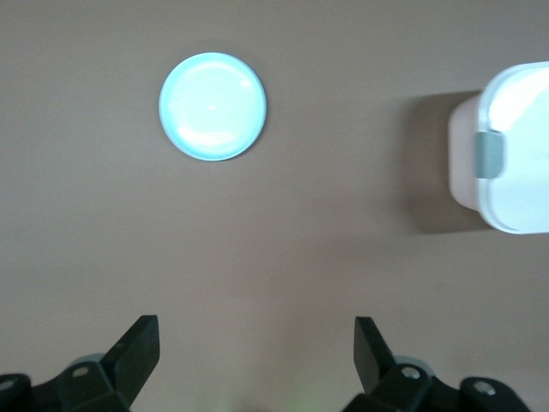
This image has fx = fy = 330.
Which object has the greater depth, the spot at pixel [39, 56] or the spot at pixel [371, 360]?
the spot at pixel [39, 56]
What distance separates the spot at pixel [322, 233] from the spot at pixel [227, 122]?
27.1 centimetres
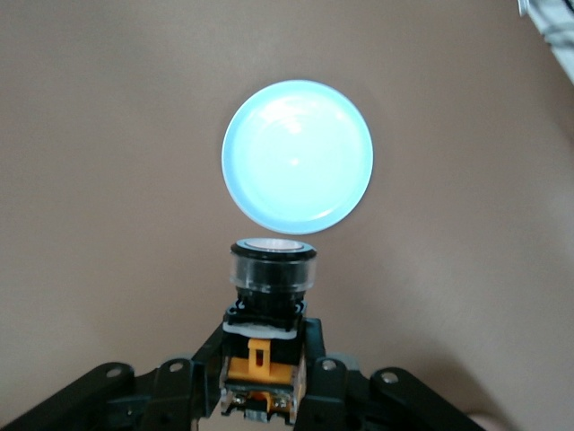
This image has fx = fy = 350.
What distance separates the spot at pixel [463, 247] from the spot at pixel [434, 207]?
6.6 centimetres
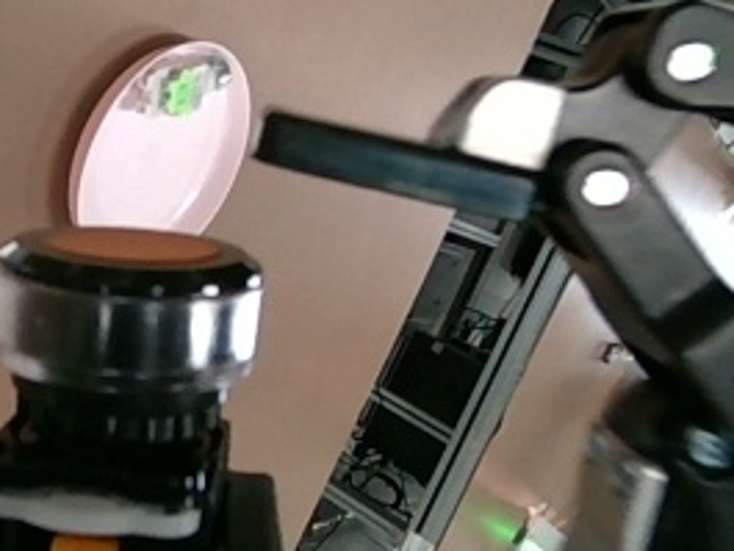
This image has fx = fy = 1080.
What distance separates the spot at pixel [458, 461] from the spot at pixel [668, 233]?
188.1 centimetres
